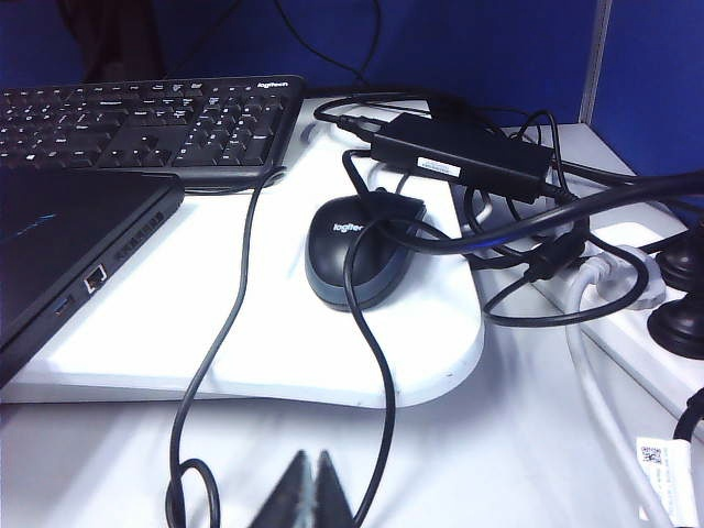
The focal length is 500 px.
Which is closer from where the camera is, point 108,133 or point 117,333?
point 117,333

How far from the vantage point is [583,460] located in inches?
9.77

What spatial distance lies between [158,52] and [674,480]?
23.08 inches

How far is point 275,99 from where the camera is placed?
0.437m

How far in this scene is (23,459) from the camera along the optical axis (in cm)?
26.1

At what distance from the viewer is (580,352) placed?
0.238m

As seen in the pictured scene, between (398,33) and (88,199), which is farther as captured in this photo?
(398,33)

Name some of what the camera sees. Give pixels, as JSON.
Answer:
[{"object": "mouse", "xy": [361, 254]}]

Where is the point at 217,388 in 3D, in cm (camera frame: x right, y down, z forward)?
(-6.5, 5.8, 23.1)

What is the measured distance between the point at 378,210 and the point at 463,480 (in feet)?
0.460

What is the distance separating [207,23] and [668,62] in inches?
19.12

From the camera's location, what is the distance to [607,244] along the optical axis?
0.888 ft

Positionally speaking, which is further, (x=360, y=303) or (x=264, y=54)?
(x=264, y=54)

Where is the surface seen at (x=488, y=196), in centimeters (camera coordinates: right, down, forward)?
(10.6, -5.4, 40.6)

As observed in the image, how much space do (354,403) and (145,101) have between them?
1.199 feet

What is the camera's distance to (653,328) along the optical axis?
0.274 meters

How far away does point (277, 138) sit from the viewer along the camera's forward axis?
0.418m

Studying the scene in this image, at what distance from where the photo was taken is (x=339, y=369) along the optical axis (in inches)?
8.96
